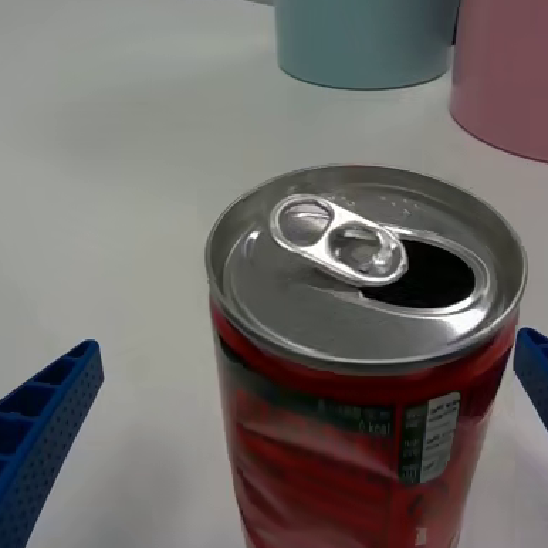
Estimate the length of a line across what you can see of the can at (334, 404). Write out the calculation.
Actual size ~ 4.4 cm
Opposite edges: (223, 404), (491, 404)
Size in pixels = 491 - 223 = 268 px
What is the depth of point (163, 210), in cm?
29.1
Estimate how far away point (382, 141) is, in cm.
35.4
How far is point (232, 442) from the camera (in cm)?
10.1
